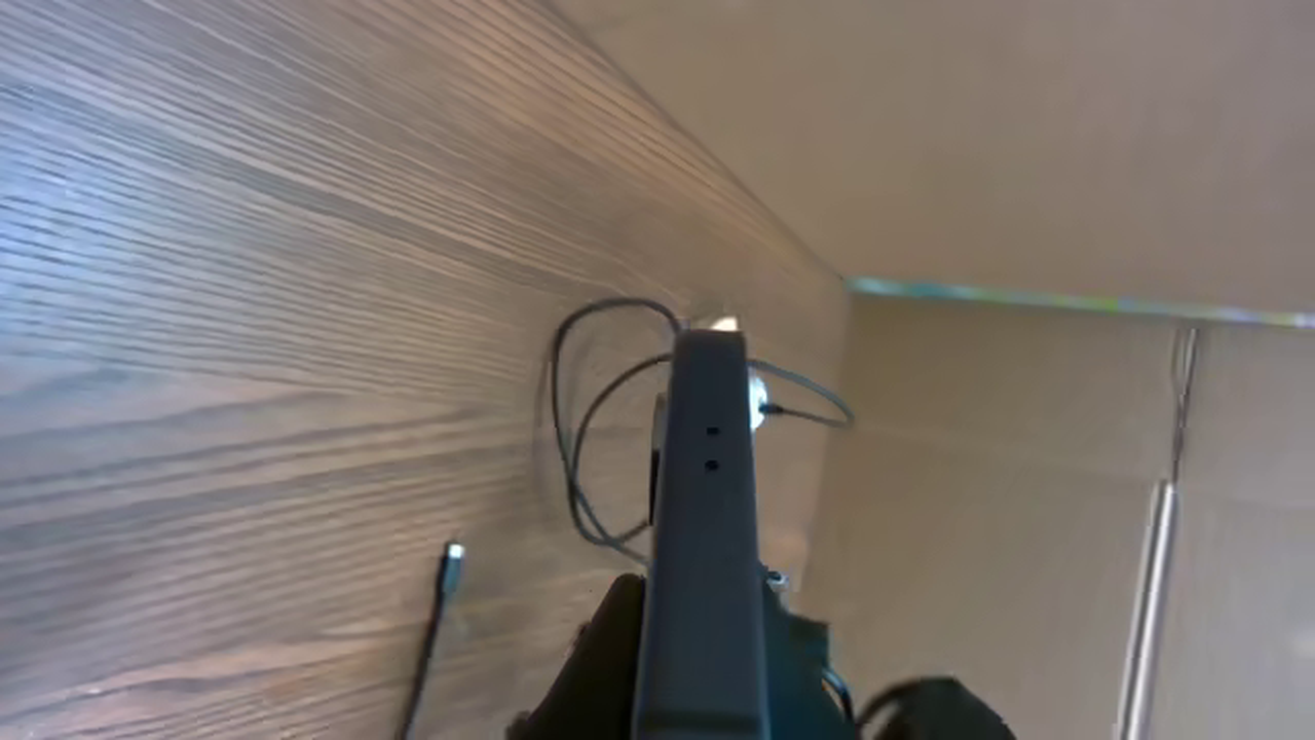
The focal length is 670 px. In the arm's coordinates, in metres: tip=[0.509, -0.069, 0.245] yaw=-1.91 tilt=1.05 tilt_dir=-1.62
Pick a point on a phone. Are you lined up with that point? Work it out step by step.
Phone: pixel (705, 494)
Where the gripper would land if lowered straight down: (11, 384)
Error right in the picture ≈ -0.001 m
Error up in the picture ≈ 0.019 m, after correcting for the viewing angle (in raw pixels, the point is below the landing spot)
Picture right, in the arm's axes = (cos(yaw), sin(yaw)) = (cos(-1.91), sin(-1.91)) = (-0.333, -0.943)
Picture up, in the arm's axes = (-sin(yaw), cos(yaw)) = (0.943, -0.333)
Move = error right · picture right + error up · picture up = -0.001 · (-0.333, -0.943) + 0.019 · (0.943, -0.333) = (0.018, -0.005) m
Goal = tip + move = (0.509, -0.069) + (0.018, -0.005) = (0.527, -0.074) m
Distance to move = √(0.018² + (-0.005)²) = 0.019 m
Lined up (within 0.02 m)? 0.019 < 0.02, so yes
